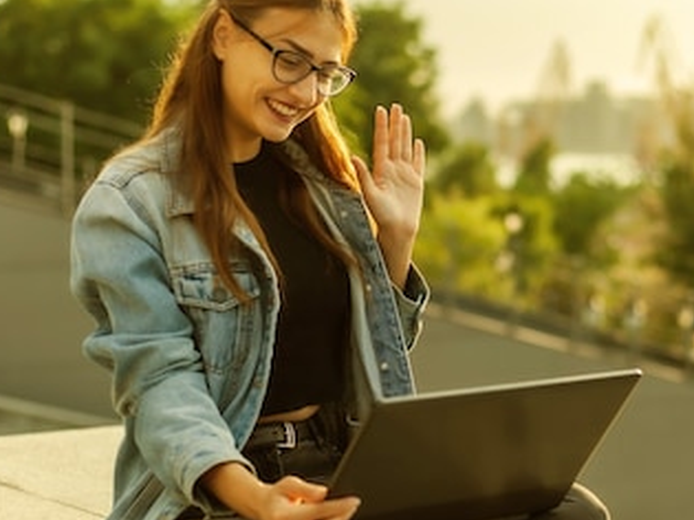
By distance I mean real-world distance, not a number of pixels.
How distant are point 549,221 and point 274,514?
7656cm

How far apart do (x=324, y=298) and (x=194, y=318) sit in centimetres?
29

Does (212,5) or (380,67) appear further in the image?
(380,67)

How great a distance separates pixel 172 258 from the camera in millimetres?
3377

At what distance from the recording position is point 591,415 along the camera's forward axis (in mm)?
3386

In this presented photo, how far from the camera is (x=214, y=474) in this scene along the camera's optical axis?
10.4ft

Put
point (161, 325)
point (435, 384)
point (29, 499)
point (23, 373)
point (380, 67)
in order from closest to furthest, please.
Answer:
point (161, 325) < point (29, 499) < point (23, 373) < point (435, 384) < point (380, 67)

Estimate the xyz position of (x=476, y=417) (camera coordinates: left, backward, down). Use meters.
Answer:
(-0.22, -3.14, 0.27)

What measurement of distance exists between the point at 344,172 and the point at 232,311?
1.46 feet

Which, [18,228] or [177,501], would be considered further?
[18,228]

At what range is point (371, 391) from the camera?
3.49 m

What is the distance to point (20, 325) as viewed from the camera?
54.3 ft

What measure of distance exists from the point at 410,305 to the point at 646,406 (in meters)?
18.1

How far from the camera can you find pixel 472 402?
3091 millimetres

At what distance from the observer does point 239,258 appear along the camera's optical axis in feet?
11.2

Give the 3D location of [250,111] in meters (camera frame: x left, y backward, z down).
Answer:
(0.18, -3.45, -0.27)

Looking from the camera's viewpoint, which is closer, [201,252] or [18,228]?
[201,252]

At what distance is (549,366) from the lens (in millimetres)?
20991

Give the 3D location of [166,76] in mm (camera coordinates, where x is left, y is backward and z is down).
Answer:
(353, -3653, -360)

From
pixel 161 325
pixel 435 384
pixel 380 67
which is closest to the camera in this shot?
pixel 161 325

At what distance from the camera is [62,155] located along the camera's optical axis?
17627 mm

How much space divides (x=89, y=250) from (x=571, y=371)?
1890 centimetres

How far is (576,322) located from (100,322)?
62.5 ft
